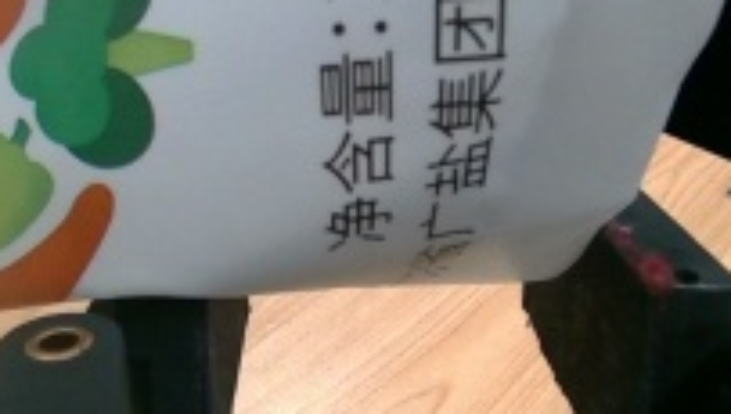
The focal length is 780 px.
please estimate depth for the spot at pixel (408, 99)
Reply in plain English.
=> Roughly 61 mm.
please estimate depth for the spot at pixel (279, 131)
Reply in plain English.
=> Roughly 61 mm.
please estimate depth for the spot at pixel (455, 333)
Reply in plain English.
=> Roughly 252 mm.
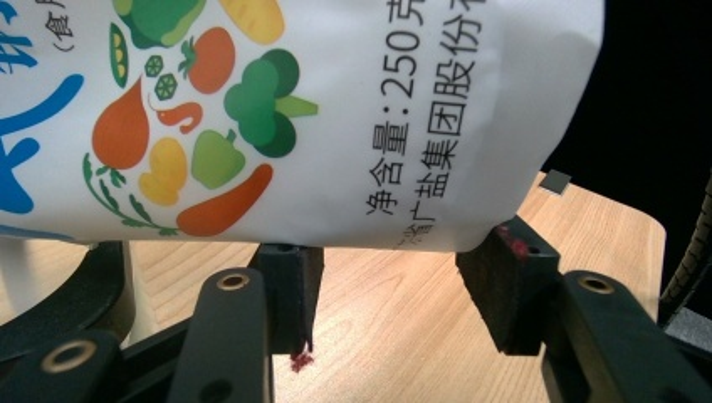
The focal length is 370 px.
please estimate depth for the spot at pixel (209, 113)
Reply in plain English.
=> Roughly 57 mm.
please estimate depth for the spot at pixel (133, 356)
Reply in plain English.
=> Roughly 60 mm.
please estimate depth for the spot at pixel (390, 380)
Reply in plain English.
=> Roughly 168 mm.
